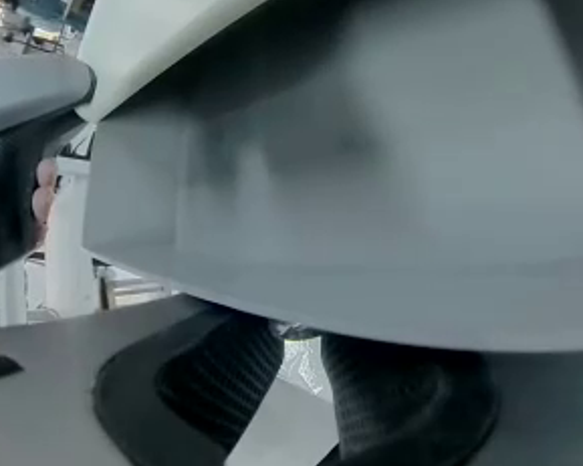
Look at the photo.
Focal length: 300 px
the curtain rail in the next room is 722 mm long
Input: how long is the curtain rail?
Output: 722 mm
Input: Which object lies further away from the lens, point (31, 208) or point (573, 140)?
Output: point (31, 208)
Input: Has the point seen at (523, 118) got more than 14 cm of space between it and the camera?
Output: no
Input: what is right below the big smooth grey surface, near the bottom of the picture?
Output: two black ribbed gripper fingers
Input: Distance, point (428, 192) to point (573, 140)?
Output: 5.0 cm
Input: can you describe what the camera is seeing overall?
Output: a big, smooth grey surface fills most of the view, very close to the camera and a bit blurry. below it are two black, ribbed gripper fingers with a pale patch showing between them. on the left there's a cluttered background and what looks like a few fingertips.
